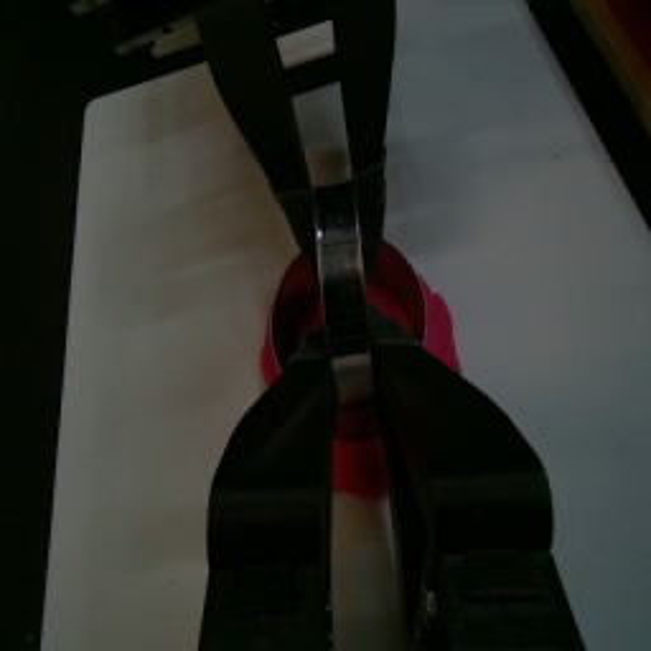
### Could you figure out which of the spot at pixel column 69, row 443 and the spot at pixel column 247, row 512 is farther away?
The spot at pixel column 69, row 443

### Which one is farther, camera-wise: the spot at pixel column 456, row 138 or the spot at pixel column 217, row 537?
The spot at pixel column 456, row 138

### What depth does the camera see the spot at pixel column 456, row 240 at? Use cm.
16.5 cm

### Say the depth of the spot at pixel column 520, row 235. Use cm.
16.2 cm

